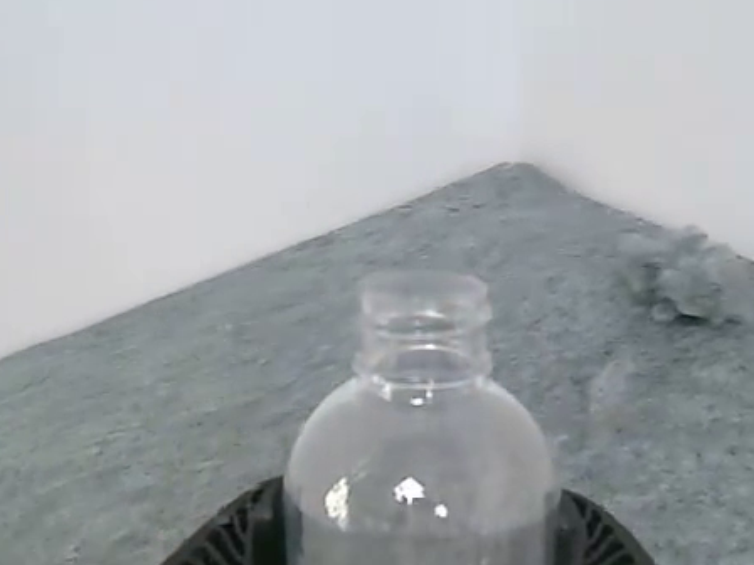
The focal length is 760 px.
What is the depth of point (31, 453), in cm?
39.3
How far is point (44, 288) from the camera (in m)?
0.462
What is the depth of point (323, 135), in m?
0.526
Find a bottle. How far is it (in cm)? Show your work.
Pixel: (421, 491)
Edges: (285, 512), (556, 512)
Size in pixels = 556 - 285 = 271 px
True size ≈ 4.3 cm
Depth = focal length · true size / size in pixels = 760 · 4.3 / 271 = 12.1 cm
